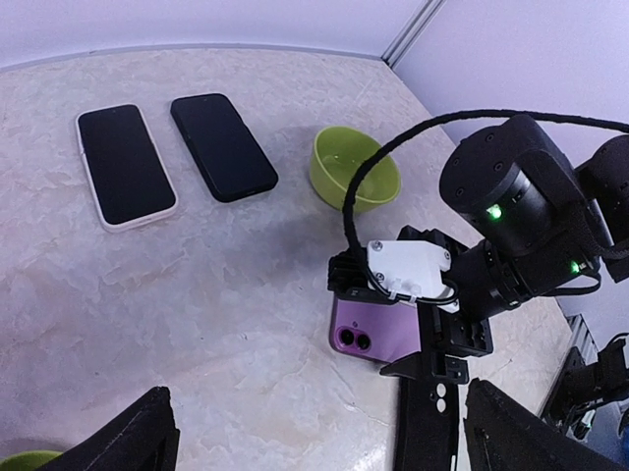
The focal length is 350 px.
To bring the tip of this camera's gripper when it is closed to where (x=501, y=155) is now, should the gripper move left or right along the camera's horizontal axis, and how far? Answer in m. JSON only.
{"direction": "right", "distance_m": 0.095}

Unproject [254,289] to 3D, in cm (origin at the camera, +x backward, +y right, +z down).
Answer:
(-30.2, -5.5, 4.8)

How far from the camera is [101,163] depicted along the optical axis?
278 mm

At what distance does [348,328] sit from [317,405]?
0.259ft

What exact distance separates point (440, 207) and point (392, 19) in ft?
1.506

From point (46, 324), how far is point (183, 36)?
0.456 meters

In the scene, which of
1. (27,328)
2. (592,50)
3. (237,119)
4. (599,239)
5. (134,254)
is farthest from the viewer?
(592,50)

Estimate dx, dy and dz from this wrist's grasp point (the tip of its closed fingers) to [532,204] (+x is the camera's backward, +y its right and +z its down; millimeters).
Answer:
(-67, 115, -68)

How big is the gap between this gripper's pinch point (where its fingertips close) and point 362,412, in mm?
224

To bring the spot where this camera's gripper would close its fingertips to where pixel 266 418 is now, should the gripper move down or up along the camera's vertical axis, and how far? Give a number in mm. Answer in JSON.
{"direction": "down", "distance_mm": 95}

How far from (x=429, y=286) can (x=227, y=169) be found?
228 mm

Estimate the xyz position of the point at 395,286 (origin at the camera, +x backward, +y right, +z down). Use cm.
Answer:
(-22.1, 5.2, 3.3)

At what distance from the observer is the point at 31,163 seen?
25.3cm

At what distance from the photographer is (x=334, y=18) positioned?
57.7 cm

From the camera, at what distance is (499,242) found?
0.188 m

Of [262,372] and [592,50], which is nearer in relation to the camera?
[262,372]

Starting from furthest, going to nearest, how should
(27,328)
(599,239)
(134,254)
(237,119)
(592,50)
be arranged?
(592,50), (237,119), (134,254), (27,328), (599,239)

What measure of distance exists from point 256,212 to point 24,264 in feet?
0.747

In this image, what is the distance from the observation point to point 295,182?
0.391 metres

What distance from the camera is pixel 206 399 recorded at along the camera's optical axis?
0.776 feet

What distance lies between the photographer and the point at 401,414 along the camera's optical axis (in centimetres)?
29.8

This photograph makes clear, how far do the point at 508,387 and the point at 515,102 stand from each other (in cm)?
53.3

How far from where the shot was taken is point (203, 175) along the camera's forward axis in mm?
333

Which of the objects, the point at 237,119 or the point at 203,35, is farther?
the point at 203,35

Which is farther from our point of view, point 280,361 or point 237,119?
point 237,119

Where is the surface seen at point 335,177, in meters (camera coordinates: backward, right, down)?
(-0.411, 0.024, -0.071)

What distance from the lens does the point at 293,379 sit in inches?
10.88
